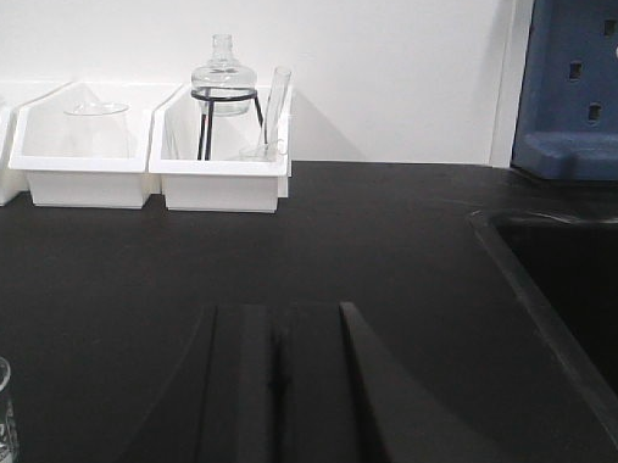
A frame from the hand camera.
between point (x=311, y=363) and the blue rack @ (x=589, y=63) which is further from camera the blue rack @ (x=589, y=63)
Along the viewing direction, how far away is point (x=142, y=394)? around 40.4 cm
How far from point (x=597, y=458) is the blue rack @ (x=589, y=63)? around 58.9 cm
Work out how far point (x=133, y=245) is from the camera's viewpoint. around 60.5 cm
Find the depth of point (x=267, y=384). around 9.1 cm
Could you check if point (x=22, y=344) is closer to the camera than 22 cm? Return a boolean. false
